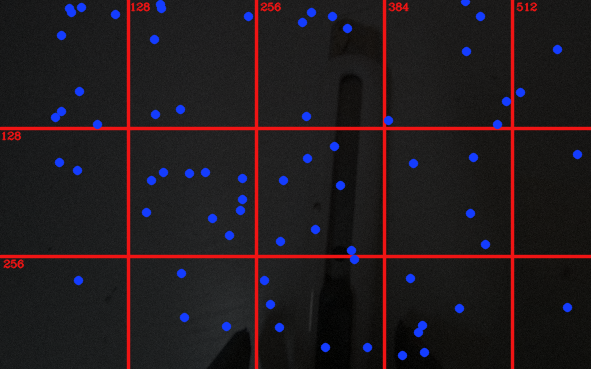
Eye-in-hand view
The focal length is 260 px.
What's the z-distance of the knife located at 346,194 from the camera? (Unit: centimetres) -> 9.9 centimeters
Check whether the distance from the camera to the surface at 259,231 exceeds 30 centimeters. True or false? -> false
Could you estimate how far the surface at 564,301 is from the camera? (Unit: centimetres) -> 8.1 centimeters
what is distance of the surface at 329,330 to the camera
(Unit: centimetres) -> 8.6 centimeters
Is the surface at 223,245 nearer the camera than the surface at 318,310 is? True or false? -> false
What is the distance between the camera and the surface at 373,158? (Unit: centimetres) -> 9.9 centimeters
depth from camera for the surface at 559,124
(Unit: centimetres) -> 9.2 centimeters
